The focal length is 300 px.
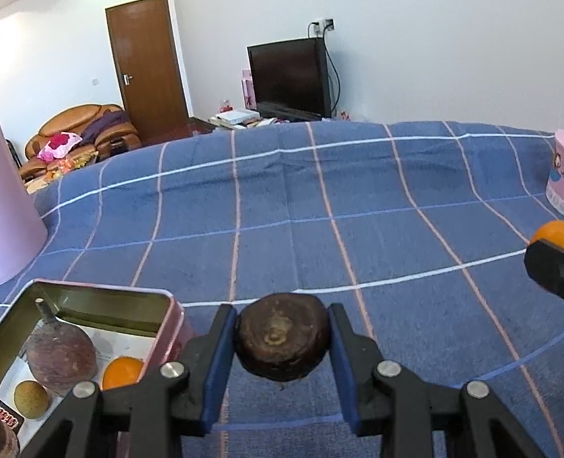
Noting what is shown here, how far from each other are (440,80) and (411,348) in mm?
1204

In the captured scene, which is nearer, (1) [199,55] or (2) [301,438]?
(2) [301,438]

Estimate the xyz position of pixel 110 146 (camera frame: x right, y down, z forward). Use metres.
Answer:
(-1.748, -0.851, 2.645)

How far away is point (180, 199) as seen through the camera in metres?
0.314

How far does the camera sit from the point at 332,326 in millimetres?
104

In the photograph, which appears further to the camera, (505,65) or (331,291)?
(505,65)

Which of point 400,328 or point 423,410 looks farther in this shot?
point 400,328

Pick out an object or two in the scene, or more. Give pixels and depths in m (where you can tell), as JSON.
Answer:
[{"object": "open pink tin", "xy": [169, 301], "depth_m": 0.155}, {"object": "blue checked cloth", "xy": [339, 220], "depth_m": 0.276}, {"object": "stem", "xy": [60, 355], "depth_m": 0.128}, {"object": "small tan round fruit", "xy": [33, 398]}]

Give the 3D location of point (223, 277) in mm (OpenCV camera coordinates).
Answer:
(-45, 37, 229)

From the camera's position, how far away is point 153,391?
6.5 centimetres

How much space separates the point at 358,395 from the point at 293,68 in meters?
1.733

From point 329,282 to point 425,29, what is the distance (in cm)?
123.0

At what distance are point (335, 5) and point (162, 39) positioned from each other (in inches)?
124.13

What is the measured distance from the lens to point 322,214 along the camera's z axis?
286 millimetres

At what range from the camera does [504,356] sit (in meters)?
0.136

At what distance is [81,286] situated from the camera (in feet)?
0.545

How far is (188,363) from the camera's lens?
0.081m

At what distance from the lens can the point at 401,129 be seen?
319 mm
